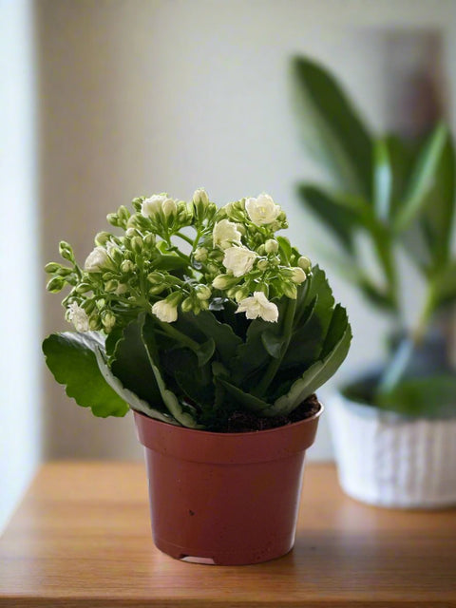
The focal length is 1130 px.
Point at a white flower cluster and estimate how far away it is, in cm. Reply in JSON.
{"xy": [176, 270], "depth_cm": 72.5}
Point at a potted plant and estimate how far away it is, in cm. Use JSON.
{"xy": [205, 363], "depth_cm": 70.5}
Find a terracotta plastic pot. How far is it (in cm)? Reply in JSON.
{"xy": [225, 489], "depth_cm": 72.8}
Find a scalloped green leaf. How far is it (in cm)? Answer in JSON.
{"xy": [160, 380], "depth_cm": 69.7}
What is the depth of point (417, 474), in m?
0.954
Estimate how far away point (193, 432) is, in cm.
71.8
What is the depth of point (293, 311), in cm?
70.3
